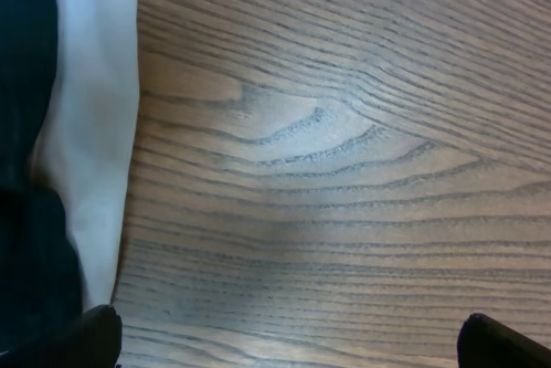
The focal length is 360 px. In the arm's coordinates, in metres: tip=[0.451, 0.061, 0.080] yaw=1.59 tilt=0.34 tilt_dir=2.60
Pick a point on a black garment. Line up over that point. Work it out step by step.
Black garment: at (8, 260)
Going straight down, the gripper lands at: (259, 238)
Offset right in the picture ~ -0.096 m
Offset up in the picture ~ 0.005 m, after correcting for the viewing angle (in raw pixels, the point is below the landing spot)
Picture right, in the arm's axes = (cos(yaw), sin(yaw)) = (cos(1.59), sin(1.59)) = (-0.019, 1.000)
Picture up, in the arm's axes = (-sin(yaw), cos(yaw)) = (-1.000, -0.019)
Move = offset right * picture right + offset up * picture up = -0.096 * (-0.019, 1.000) + 0.005 * (-1.000, -0.019) = (-0.003, -0.096) m
New position = tip + move = (0.451, 0.061) + (-0.003, -0.096) = (0.448, -0.035) m
Distance to move = sqrt((-0.003)**2 + (-0.096)**2) = 0.096 m
Lined up already (within 0.02 m)? 0.096 >= 0.02, so no
